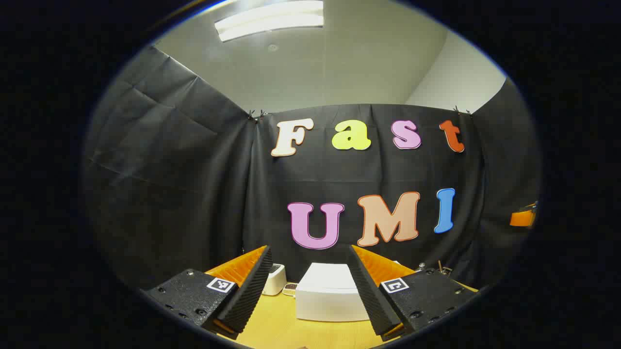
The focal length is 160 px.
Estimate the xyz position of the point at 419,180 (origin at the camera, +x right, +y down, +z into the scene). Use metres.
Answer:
(0.585, 0.016, 0.681)

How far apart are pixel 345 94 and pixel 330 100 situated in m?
0.25

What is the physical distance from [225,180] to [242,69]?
6.089 feet

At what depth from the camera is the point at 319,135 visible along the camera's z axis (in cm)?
90.1

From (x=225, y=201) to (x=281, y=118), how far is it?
758 millimetres

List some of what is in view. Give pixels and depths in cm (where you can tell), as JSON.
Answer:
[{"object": "wooden table", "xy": [286, 329]}, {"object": "white microwave oven", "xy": [329, 293], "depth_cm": 36.4}]

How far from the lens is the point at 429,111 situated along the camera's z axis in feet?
2.30

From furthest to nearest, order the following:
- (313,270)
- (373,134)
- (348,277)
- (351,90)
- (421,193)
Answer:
(351,90), (373,134), (421,193), (313,270), (348,277)

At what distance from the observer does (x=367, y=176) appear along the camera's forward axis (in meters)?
0.75

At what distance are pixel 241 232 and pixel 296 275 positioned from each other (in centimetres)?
45.1

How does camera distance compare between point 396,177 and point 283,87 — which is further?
point 283,87

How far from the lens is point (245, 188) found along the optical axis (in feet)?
3.04

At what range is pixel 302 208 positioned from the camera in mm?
796

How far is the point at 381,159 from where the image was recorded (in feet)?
2.59

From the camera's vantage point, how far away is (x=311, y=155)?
0.87 m

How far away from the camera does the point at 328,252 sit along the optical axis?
2.322 feet

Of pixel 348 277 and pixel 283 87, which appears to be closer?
pixel 348 277

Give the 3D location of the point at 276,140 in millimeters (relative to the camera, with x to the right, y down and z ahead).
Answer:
(-220, -280, 990)
